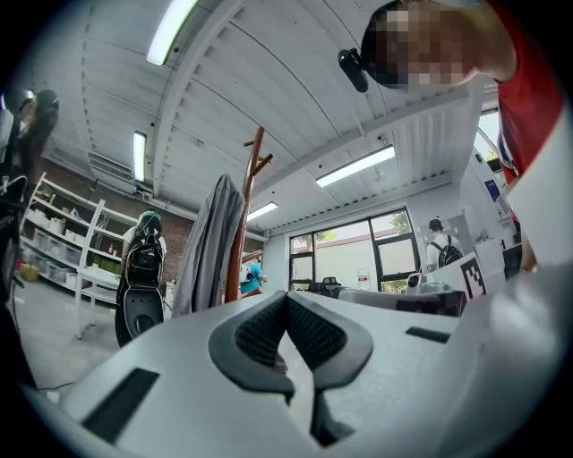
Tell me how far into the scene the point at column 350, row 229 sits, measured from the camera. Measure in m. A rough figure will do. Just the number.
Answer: 3.5
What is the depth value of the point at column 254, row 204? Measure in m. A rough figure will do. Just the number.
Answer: 3.4
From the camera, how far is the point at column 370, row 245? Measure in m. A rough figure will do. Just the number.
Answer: 3.0
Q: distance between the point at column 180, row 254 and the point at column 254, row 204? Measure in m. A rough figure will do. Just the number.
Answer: 2.3
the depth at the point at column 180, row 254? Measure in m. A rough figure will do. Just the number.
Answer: 2.9
